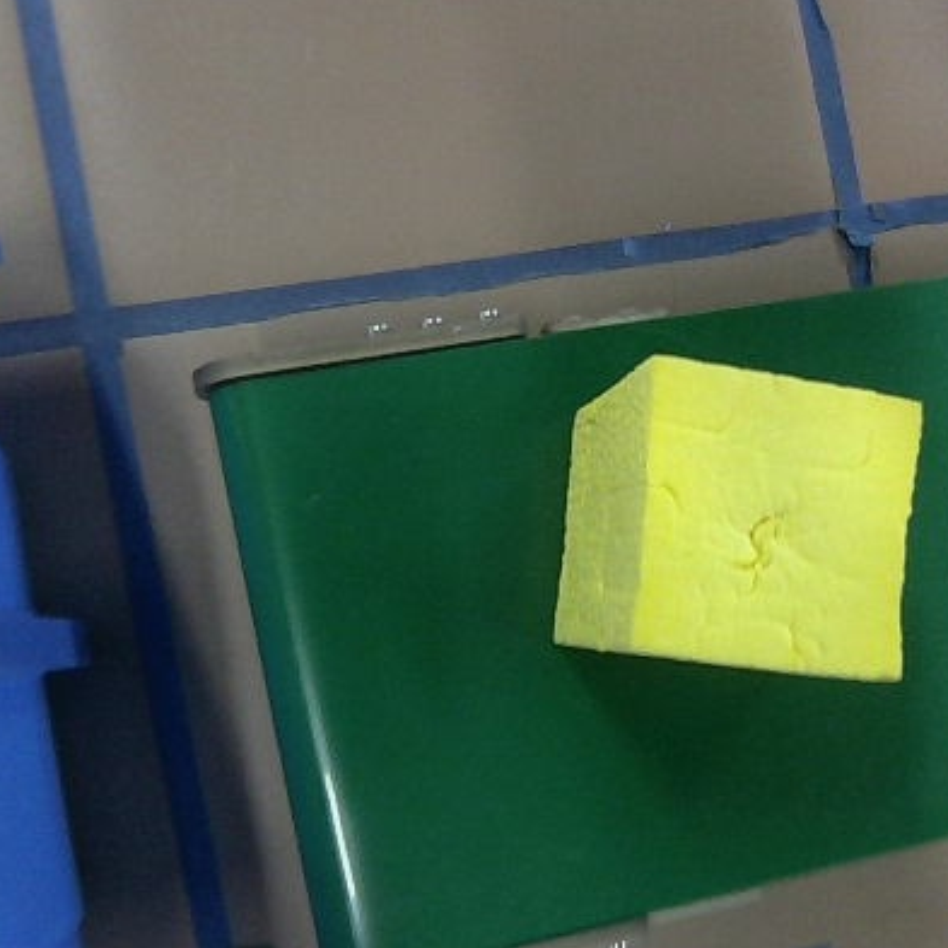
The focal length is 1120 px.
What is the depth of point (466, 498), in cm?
27.1
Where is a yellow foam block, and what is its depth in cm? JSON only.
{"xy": [736, 493], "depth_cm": 22.4}
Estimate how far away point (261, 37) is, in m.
0.331
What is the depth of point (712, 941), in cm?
34.5
